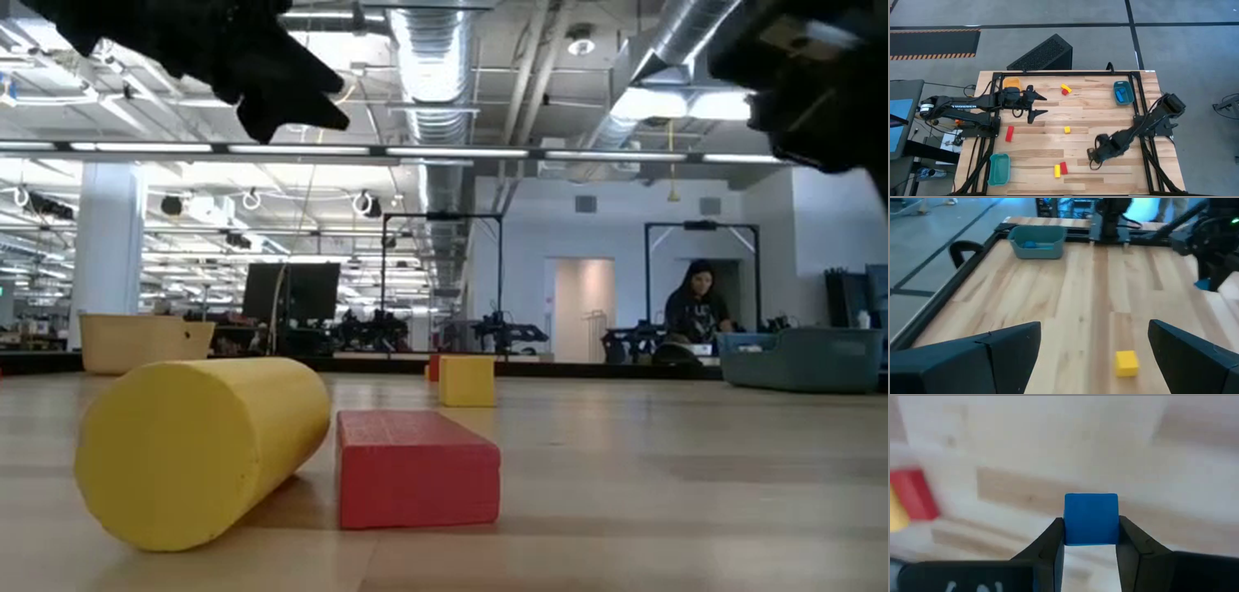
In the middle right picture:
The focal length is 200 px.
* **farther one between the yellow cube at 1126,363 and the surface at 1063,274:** the surface at 1063,274
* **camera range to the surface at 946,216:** 306.7 centimeters
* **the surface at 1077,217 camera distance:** 256.4 centimeters
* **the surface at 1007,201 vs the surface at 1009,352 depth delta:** 341.7 centimeters
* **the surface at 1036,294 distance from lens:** 46.9 centimeters
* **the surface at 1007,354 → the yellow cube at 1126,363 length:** 27.1 centimeters
